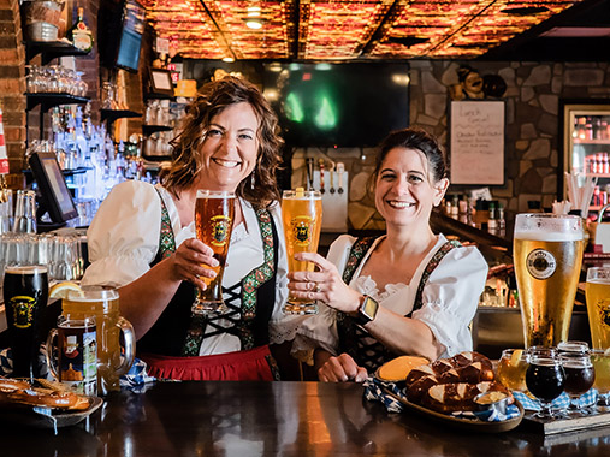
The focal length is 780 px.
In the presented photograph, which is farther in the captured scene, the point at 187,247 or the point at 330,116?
the point at 330,116

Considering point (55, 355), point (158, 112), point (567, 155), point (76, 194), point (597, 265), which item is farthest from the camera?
point (567, 155)

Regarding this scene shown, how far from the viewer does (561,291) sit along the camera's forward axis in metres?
1.54

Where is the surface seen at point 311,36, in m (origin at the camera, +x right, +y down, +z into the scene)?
(0.06, -2.00, 8.17)

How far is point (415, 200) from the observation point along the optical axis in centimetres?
222

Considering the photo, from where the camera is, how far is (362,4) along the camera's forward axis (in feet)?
21.4

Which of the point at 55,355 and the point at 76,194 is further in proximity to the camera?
the point at 76,194

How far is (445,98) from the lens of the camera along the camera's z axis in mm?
9730

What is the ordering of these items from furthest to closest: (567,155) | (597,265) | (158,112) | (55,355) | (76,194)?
(567,155) > (158,112) > (76,194) > (597,265) > (55,355)

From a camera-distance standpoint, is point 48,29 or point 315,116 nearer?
point 48,29

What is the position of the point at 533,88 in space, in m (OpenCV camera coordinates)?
(2.77, -1.70, 9.63)

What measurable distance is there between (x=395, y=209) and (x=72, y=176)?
3217 millimetres

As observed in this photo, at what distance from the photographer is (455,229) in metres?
7.48

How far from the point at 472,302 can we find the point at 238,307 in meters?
0.63

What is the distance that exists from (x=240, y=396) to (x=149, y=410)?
17 cm

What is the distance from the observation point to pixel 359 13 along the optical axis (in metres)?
6.94

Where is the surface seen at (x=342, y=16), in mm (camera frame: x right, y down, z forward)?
(333, -1900, 7036)

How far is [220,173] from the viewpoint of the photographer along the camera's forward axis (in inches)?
83.7

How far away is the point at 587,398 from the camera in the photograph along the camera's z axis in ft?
4.45

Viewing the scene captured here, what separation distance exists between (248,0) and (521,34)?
315 centimetres

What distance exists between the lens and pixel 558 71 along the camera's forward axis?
9.59m

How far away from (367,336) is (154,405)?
0.87m

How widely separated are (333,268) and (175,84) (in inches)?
262
